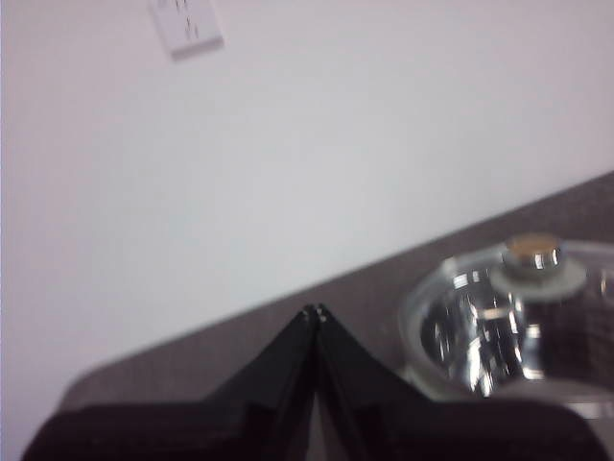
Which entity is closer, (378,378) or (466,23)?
(378,378)

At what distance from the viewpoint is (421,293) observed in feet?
1.48

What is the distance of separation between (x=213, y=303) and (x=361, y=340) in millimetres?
325

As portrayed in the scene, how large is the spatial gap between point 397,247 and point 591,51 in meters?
0.54

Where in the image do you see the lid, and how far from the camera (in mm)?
[499,336], 456 mm

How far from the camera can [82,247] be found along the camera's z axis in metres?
0.75

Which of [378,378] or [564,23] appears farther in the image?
[564,23]

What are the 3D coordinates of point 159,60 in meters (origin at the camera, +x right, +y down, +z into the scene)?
(-0.243, -0.270, 0.691)

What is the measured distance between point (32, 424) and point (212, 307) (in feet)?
1.29

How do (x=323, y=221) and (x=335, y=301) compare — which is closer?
(x=335, y=301)

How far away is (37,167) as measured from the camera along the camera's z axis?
0.70 m

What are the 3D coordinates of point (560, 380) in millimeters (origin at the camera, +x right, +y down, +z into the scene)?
(255, 155, 452)

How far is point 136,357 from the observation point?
80.6 cm

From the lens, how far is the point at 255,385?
3.31 inches

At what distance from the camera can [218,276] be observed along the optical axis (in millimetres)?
823

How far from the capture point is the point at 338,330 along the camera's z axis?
111mm

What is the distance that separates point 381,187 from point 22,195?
61.8cm

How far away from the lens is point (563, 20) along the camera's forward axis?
816mm
